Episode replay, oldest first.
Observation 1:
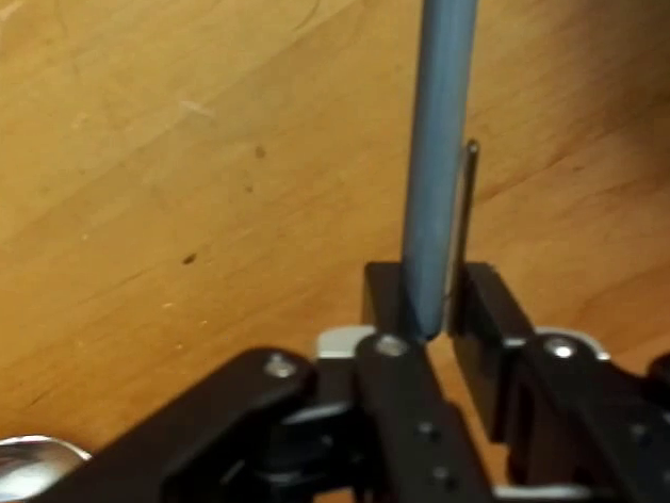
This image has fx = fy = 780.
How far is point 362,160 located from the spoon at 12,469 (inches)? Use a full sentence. The distance of point 362,160 from the spoon at 12,469 is about 8.6 inches.
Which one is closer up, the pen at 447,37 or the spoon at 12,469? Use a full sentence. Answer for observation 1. In the comparison between the pen at 447,37 and the spoon at 12,469, the closer to the camera is the pen.
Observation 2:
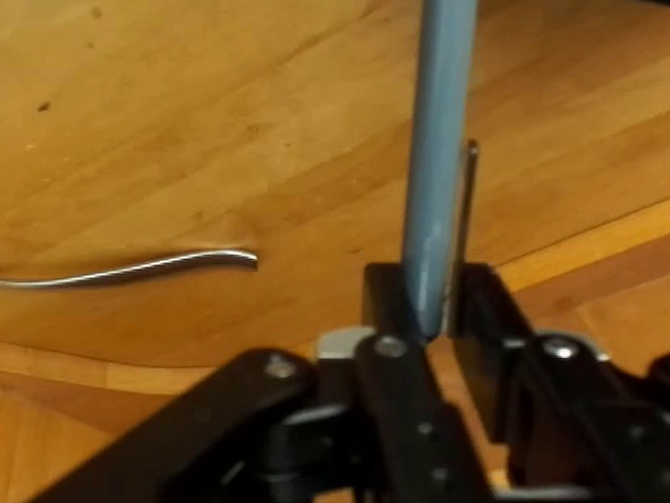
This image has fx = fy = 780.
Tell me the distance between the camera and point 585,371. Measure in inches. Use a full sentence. From where the picture was taken, point 585,371 is about 4.9 inches away.
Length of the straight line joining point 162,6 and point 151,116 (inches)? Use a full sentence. Taking depth into account, point 162,6 and point 151,116 are 2.2 inches apart.
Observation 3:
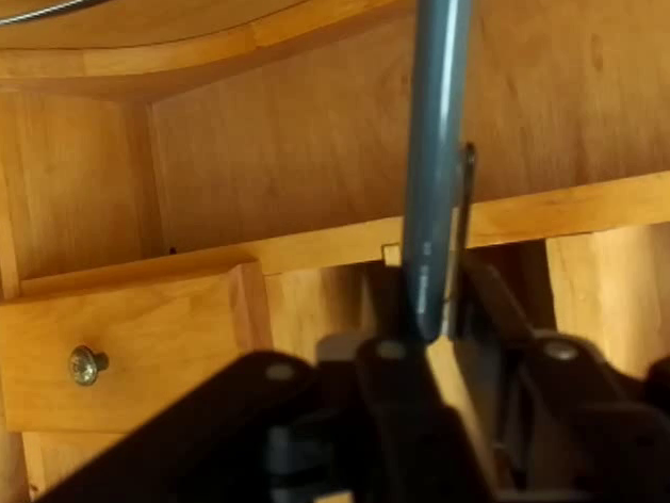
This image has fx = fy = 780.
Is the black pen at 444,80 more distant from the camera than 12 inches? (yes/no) no
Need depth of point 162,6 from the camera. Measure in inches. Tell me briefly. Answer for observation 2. The photo places point 162,6 at a depth of 11.1 inches.
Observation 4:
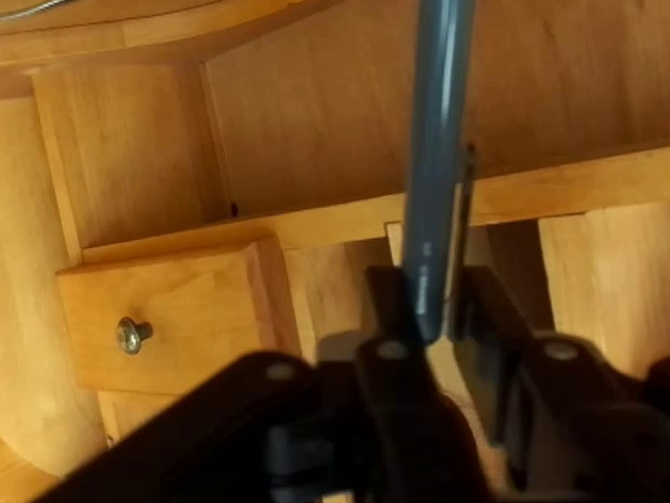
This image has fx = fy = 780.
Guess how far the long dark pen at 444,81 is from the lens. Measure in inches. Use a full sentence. From where the picture was taken, the long dark pen at 444,81 is about 5.6 inches away.
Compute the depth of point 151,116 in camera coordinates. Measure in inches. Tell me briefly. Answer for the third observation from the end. The camera is separated from point 151,116 by 12.8 inches.
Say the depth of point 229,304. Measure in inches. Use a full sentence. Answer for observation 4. Seen from the camera, point 229,304 lies at a depth of 15.7 inches.
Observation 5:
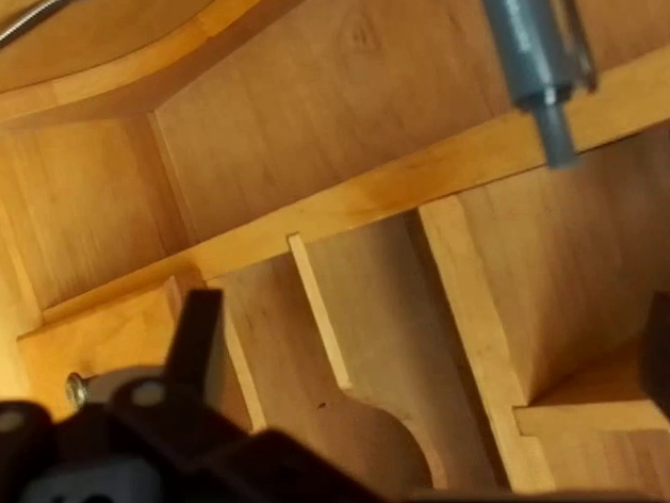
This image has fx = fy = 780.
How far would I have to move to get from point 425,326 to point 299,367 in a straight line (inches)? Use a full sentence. Point 299,367 lies at a distance from point 425,326 of about 2.8 inches.
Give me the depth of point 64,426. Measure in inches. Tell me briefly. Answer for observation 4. Measured from the camera, point 64,426 is 24.9 inches away.
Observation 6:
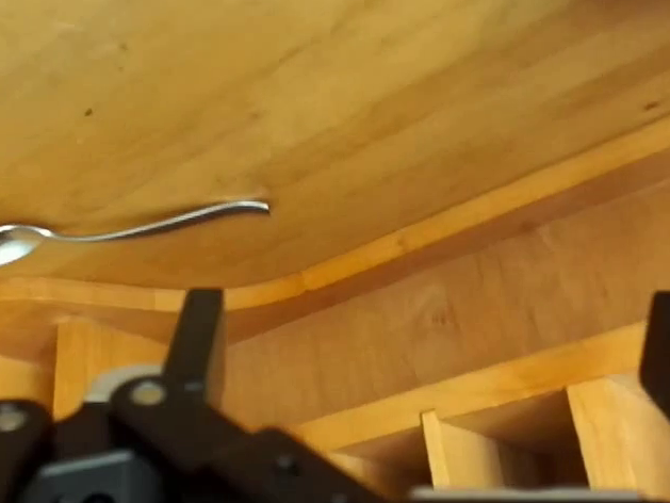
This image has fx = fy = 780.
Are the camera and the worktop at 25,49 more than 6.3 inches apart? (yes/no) yes
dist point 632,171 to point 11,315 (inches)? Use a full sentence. Measured in 3D, the distance from point 632,171 to point 11,315 is 17.4 inches.
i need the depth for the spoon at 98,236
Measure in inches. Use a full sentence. The range from the camera to the spoon at 98,236 is 19.9 inches.
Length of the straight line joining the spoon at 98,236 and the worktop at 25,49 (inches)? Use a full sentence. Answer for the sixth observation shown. From the spoon at 98,236 to the worktop at 25,49 it is 6.8 inches.
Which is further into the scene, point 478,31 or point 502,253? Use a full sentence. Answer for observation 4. Of point 478,31 and point 502,253, the one with the larger depth is point 478,31.
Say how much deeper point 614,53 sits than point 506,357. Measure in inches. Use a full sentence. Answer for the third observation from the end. Subtracting the depth of point 506,357 from that of point 614,53 gives 10.7 inches.
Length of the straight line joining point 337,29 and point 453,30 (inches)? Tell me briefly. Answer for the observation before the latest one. The 3D distance between point 337,29 and point 453,30 comes to 3.3 inches.
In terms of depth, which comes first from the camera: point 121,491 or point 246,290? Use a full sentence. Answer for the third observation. Out of point 121,491 and point 246,290, closest to the camera is point 121,491.
